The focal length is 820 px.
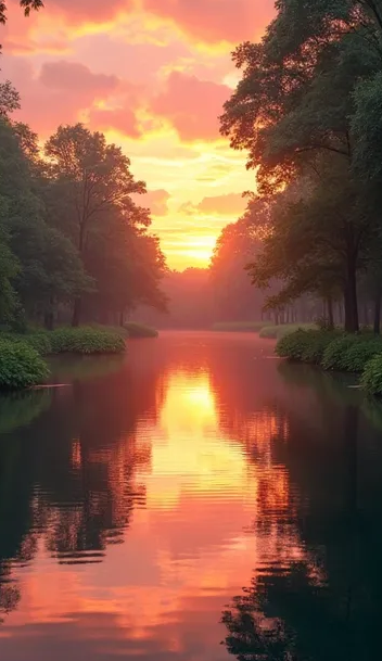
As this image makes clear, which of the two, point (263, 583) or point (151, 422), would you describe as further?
point (151, 422)

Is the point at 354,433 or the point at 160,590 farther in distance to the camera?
the point at 354,433

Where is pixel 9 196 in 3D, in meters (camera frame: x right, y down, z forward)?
(-12.48, -9.17, 55.91)

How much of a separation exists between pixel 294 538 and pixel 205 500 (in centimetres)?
183

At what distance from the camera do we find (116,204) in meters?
70.9

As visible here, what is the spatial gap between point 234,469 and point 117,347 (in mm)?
42414

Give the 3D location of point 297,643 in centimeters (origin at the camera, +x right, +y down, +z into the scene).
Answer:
(68, 200, 530)

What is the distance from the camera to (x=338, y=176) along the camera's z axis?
37872mm

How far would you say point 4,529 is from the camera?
821cm

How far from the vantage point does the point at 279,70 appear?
117ft

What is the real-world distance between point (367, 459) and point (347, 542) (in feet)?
15.9

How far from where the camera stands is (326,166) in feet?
130

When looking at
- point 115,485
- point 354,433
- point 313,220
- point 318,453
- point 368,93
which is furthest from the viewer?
point 313,220

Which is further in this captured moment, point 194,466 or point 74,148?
point 74,148

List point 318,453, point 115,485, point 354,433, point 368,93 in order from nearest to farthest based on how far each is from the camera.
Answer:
point 115,485
point 318,453
point 354,433
point 368,93

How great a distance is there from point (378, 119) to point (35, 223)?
35.5 meters

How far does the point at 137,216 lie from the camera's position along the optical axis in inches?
2832

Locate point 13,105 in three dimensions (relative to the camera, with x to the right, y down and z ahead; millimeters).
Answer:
(-11857, -15011, 54272)

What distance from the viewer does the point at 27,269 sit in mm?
57259

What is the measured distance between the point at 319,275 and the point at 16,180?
2563 cm

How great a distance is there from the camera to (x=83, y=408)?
19.9m

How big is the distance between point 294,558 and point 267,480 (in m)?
3.54

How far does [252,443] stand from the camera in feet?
46.3
